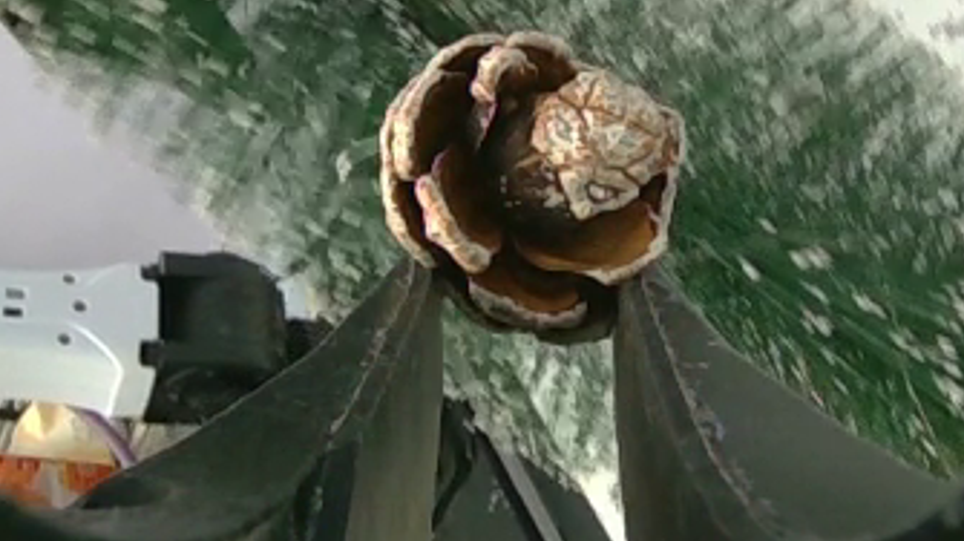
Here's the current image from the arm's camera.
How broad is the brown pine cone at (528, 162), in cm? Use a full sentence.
The true width of the brown pine cone at (528, 162) is 3.4 cm.

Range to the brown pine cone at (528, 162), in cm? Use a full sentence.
The camera sees the brown pine cone at (528, 162) at a depth of 12.8 cm.

